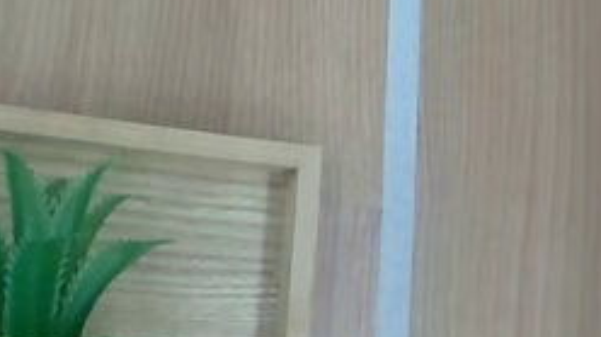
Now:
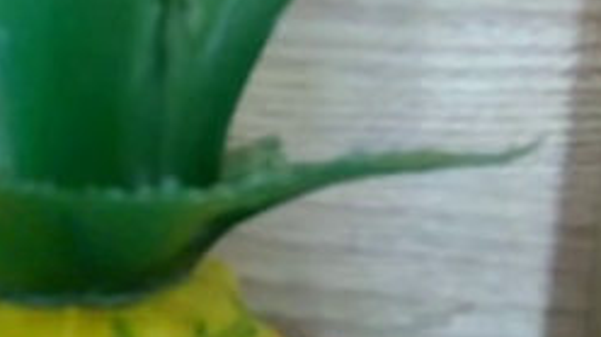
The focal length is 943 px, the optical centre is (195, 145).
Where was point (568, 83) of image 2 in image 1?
[256, 300]
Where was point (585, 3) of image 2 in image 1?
[262, 266]
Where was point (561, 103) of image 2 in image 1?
[253, 309]
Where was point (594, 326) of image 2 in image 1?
out of view
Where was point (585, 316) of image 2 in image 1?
out of view
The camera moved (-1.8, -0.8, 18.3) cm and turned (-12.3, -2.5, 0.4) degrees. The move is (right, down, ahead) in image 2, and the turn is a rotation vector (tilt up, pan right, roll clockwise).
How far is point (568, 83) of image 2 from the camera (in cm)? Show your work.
Same point in image 1: (256, 300)
Lens distortion: small
With the camera's turn undone = (256, 300) rotated by (12.3, 2.5, -0.4) degrees = (297, 96)
Parallax in x = 297 - 568 = -271 px
Pixels from centre = 297 - 195 = 102 px
Depth = (focal length * move right - pixels from centre * move ahead) / parallax = (943 * (-1.8) - 102 * 18.3) / (-271) = (-1697.4 - 1866.6) / (-271) = -3564 / (-271) = 13.2 cm
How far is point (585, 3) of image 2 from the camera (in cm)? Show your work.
Same point in image 1: (262, 266)
Lens distortion: small
With the camera's turn undone = (262, 266) rotated by (12.3, 2.5, -0.4) degrees = (303, 62)
Parallax in x = 303 - 585 = -282 px
Pixels from centre = 303 - 195 = 108 px
Depth = (focal length * move right - pixels from centre * move ahead) / parallax = (943 * (-1.8) - 108 * 18.3) / (-282) = (-1697.4 - 1976.4) / (-282) = -3673.8 / (-282) = 13.0 cm
